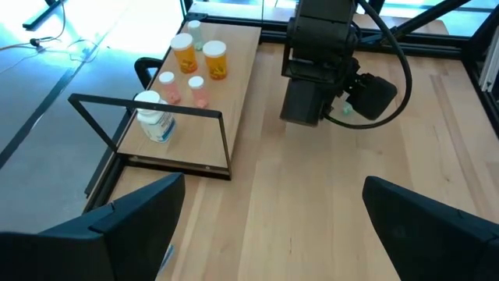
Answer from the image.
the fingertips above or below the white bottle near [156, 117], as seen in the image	Below.
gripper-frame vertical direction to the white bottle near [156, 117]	Down.
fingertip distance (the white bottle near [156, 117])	331 millimetres.
